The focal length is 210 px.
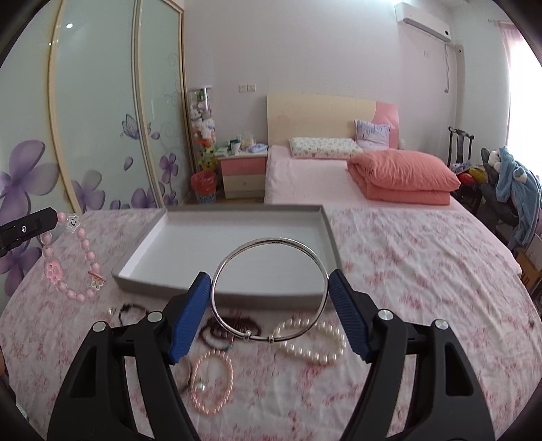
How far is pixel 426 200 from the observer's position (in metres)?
1.009

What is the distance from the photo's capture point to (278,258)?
312 mm

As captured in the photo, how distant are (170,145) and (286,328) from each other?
1.940 meters

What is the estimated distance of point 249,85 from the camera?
182.0 cm

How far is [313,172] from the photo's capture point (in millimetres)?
1446

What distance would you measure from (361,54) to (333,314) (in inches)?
97.62

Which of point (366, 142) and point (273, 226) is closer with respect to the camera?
point (273, 226)

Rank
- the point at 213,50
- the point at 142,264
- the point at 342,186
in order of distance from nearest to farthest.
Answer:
the point at 142,264, the point at 342,186, the point at 213,50

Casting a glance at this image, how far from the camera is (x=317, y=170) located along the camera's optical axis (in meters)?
1.497

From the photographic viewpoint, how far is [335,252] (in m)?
0.275

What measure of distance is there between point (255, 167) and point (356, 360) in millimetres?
1881

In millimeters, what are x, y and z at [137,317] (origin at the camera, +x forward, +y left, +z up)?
(215, 177, -129)

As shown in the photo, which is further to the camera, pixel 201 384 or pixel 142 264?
pixel 142 264

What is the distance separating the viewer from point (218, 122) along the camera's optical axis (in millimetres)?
2023

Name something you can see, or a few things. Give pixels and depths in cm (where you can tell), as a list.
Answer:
- pink floral bedcover (423, 265): 27.2 cm
- thin silver bangle (269, 288)
- pink pearl bracelet (213, 383)
- white floor (327, 248): 30.6 cm
- white pearl bracelet (312, 343)
- dark red bead bracelet (235, 324)

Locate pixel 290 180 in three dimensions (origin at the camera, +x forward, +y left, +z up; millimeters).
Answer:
(1353, -130, 259)

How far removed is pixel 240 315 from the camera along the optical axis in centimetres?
22.8

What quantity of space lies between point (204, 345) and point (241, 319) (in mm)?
54
